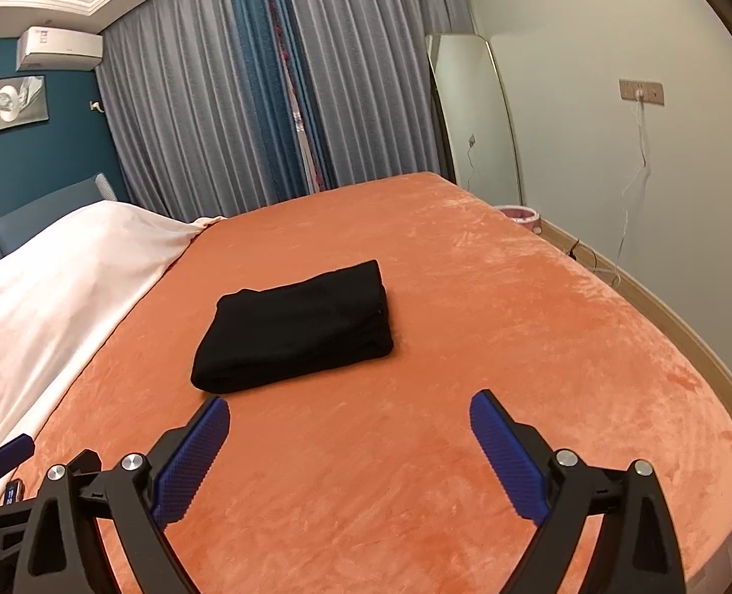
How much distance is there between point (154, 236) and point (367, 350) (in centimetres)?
105.4

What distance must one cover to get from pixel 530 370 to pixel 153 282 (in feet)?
3.51

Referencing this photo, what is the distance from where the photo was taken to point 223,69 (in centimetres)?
147.2

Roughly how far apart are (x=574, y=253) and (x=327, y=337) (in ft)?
5.20

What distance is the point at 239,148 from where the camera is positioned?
1.75 metres

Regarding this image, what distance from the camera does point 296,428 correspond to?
0.31 metres

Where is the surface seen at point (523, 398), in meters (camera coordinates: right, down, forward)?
(0.162, 0.102, 0.280)

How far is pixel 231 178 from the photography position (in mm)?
1850

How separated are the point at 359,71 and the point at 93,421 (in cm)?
205.2

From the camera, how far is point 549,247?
0.56m

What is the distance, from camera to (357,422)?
30.4 centimetres

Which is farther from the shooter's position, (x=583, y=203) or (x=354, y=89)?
(x=354, y=89)

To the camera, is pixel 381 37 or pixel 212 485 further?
pixel 381 37

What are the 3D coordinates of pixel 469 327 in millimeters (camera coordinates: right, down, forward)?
(139, 39, 402)

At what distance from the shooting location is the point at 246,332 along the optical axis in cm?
43.7

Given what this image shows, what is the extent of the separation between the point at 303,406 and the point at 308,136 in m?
1.82

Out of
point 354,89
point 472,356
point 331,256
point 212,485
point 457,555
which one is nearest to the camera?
point 457,555

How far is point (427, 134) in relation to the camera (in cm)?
179.5

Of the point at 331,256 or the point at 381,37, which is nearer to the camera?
the point at 331,256

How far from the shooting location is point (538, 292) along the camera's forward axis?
1.424ft

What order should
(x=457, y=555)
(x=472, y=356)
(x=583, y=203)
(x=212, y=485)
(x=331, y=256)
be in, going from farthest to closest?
(x=583, y=203)
(x=331, y=256)
(x=472, y=356)
(x=212, y=485)
(x=457, y=555)

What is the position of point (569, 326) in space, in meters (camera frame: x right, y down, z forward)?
(0.273, 0.036, 0.355)

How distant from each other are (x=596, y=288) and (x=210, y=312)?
72.3cm
